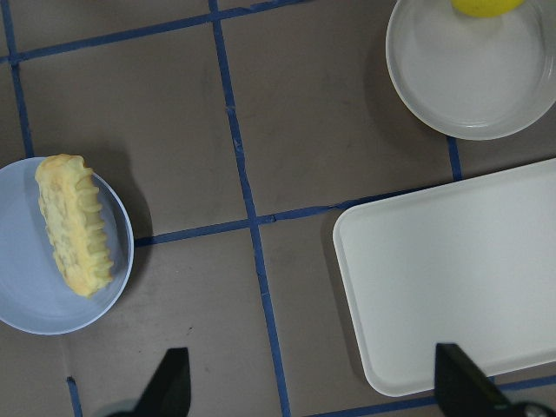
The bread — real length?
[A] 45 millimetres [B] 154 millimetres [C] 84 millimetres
[B] 154 millimetres

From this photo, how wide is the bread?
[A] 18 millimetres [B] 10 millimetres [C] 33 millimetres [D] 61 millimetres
[D] 61 millimetres

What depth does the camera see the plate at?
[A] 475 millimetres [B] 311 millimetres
[A] 475 millimetres

